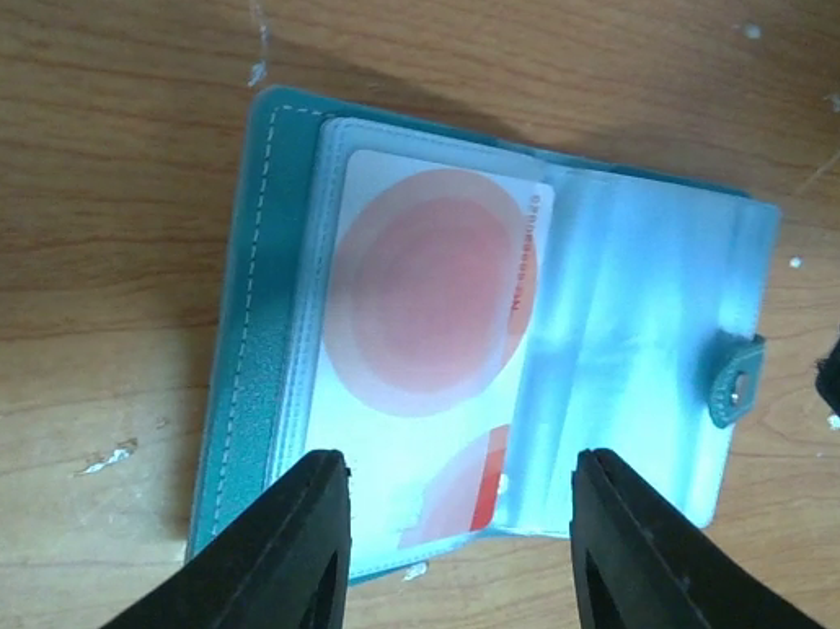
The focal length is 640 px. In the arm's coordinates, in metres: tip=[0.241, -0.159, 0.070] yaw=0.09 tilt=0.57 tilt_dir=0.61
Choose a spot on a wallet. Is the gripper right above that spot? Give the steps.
Wallet: at (460, 310)
Going straight down, the gripper lands at: (366, 404)
Offset right in the image ≈ 0.023 m
Offset up in the image ≈ 0.016 m
Image right, in the arm's axes = (cos(yaw), sin(yaw)) = (cos(0.09), sin(0.09)) = (0.996, 0.090)
Image up, in the arm's axes = (-sin(yaw), cos(yaw)) = (-0.090, 0.996)
Move = offset right × image right + offset up × image up = 0.023 × (0.996, 0.090) + 0.016 × (-0.090, 0.996) = (0.021, 0.018) m
New position = tip + move = (0.241, -0.159) + (0.021, 0.018) = (0.262, -0.141) m
Distance to move = √(0.021² + 0.018²) = 0.028 m
Lined up (within 0.02 m)? 0.028 ≥ 0.02, so no
